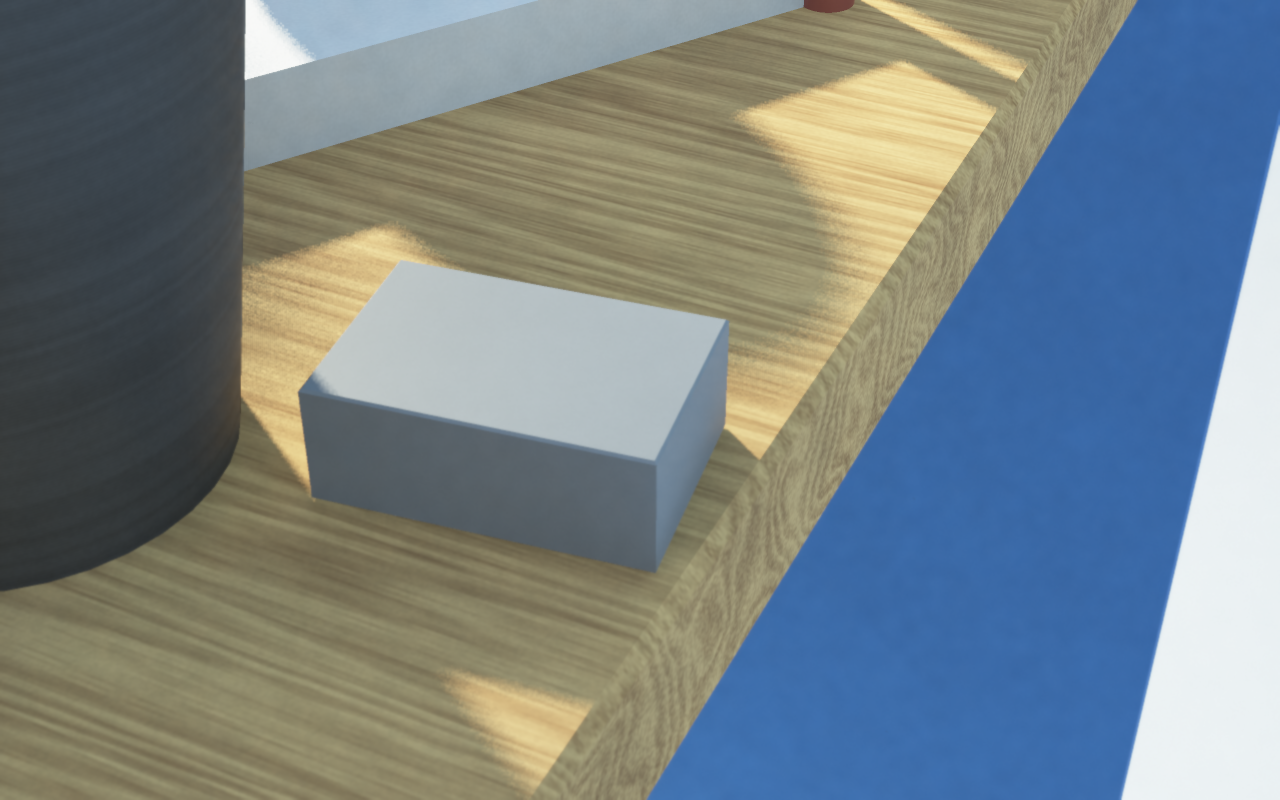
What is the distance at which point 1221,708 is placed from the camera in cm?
148.5

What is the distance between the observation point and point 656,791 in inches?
49.89

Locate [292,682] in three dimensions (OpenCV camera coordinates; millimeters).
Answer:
(-43, 35, 233)

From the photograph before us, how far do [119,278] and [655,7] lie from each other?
0.167m

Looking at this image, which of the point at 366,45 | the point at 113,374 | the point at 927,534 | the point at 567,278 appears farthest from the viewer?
the point at 927,534

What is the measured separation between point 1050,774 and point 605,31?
0.828 m

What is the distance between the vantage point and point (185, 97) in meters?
0.218

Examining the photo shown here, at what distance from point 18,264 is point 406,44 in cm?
13.7

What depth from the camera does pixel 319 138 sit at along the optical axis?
0.337 m

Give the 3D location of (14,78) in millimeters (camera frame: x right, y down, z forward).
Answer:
(-65, -34, 197)

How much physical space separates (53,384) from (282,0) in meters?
0.141

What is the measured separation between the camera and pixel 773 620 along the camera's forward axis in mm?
1126

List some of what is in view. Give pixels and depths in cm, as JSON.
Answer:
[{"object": "block", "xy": [519, 412], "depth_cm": 24.5}]

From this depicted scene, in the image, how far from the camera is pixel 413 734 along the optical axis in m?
0.226

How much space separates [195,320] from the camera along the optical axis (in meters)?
0.240

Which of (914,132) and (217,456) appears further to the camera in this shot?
(914,132)

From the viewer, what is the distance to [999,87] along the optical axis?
1.172 ft

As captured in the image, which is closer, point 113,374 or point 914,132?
point 113,374
